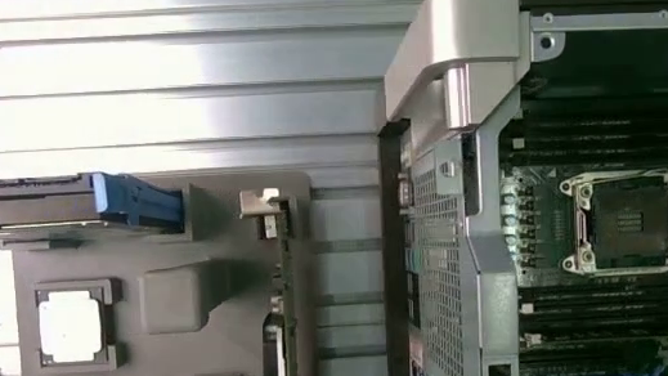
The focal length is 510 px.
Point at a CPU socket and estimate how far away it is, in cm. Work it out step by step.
Position in the image: (635, 227)
Edges: (630, 172), (634, 274)
Apparent size = √((634 − 630)² + (274 − 172)²) = 102 px
Actual size ≈ 7.4 cm
Distance = focal length × actual size / apparent size = 510 × 7.4 / 102 = 37.0 cm
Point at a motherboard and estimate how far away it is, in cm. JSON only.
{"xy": [621, 184], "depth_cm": 36.3}
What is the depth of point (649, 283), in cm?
36.7
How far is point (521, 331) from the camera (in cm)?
36.2
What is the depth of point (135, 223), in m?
0.253
